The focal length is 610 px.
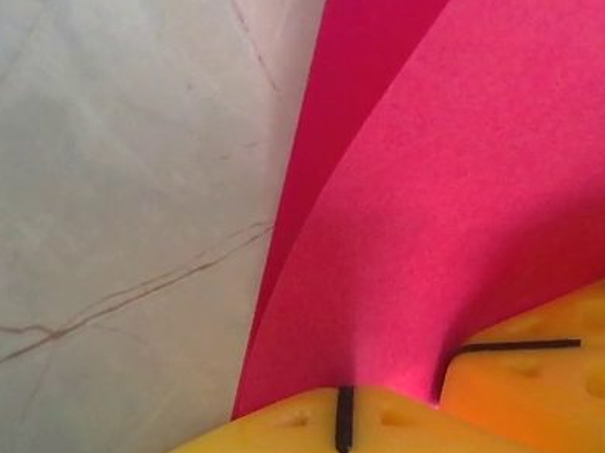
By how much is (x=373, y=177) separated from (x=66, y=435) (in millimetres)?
46

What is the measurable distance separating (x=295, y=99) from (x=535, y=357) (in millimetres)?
60

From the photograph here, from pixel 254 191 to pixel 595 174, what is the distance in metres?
0.059

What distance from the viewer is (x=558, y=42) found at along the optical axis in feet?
0.253

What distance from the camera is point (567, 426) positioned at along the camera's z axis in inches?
3.22

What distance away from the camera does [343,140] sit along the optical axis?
7.3 centimetres

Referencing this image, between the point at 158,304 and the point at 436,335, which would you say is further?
the point at 436,335

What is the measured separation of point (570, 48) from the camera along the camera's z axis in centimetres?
7.8

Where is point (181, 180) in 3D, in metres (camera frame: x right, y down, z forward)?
(-0.013, -0.005, 0.065)

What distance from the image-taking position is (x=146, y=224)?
65 mm

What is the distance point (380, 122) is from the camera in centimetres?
7.3

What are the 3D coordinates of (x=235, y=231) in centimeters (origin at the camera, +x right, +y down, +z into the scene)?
(-0.8, 0.0, 7.2)

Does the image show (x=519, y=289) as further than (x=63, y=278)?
Yes

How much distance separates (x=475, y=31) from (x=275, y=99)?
1.04 inches

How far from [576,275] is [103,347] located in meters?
0.086

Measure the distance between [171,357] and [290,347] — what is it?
18mm

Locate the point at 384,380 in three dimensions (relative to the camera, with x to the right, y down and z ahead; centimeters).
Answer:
(1.3, 2.5, 9.9)

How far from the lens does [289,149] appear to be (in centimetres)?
7.2

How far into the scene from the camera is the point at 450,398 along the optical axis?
0.346ft

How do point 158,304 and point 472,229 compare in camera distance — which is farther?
point 472,229

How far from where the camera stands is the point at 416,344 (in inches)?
3.90
